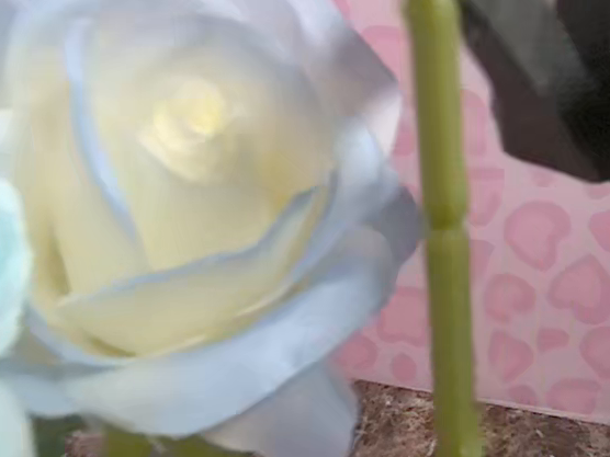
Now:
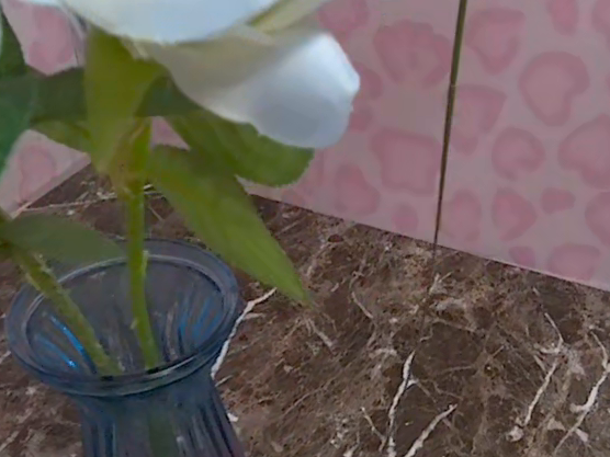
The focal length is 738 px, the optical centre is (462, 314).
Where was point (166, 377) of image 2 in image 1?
out of view
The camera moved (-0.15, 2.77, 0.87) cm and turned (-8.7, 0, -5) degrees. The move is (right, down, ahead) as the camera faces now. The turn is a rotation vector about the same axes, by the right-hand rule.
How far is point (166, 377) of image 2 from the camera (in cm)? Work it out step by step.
Same point in image 1: out of view, so can't triangulate
Depth ≈ 32.4 cm
